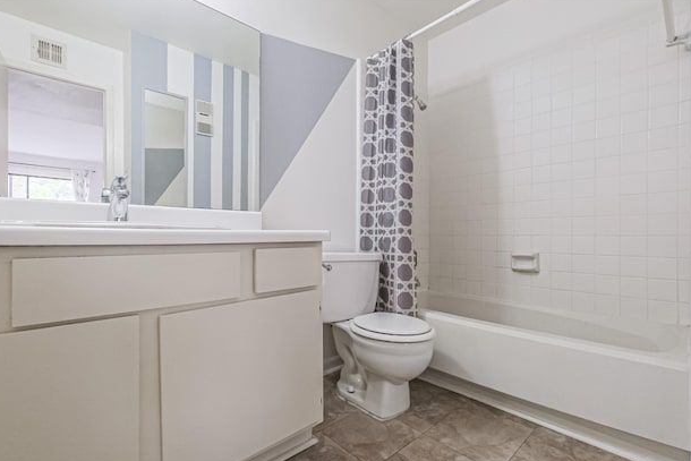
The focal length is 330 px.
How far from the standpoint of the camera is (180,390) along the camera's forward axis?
84cm

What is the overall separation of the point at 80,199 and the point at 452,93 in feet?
7.61

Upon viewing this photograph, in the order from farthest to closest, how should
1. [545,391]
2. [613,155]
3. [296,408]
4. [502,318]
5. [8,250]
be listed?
[502,318], [613,155], [545,391], [296,408], [8,250]

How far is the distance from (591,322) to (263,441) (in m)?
1.75

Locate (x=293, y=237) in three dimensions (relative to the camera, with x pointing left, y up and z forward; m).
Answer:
(0.17, -0.02, 1.08)

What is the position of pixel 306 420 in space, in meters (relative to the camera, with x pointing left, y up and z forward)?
(0.13, -0.66, 1.12)

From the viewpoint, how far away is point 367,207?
1986mm

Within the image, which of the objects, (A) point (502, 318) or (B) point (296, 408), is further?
(A) point (502, 318)

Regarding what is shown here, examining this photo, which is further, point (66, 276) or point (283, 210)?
point (283, 210)

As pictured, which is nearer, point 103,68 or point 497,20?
point 103,68

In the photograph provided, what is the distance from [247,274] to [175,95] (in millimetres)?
946

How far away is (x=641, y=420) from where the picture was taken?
110 cm

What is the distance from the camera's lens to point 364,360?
1407 millimetres

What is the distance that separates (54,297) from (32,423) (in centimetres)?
25

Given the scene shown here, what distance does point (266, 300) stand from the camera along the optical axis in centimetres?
102

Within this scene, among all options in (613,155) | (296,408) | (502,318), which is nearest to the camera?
(296,408)

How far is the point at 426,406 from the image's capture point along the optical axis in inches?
59.7

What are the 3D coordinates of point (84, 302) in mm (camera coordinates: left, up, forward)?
(564, -157, 708)

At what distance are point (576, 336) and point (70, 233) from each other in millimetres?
2217

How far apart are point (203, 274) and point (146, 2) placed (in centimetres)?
124

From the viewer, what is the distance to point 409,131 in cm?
181

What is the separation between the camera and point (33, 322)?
2.15 feet

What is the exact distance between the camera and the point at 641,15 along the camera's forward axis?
1.63 metres
